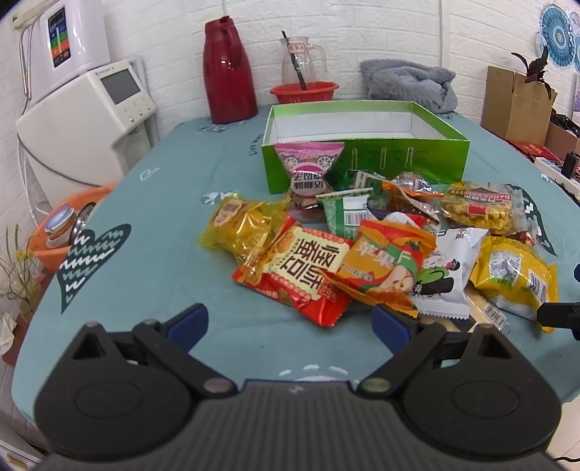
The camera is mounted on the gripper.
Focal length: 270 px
What is the depth value of the surface at (445,347)?
The depth is 0.082 m.
What is the depth value of the surface at (426,267)?
The depth is 0.191 m.
What is the depth value of the surface at (498,354)?
The depth is 0.068 m.
What is the depth value of the surface at (252,389)?
The depth is 0.057 m.
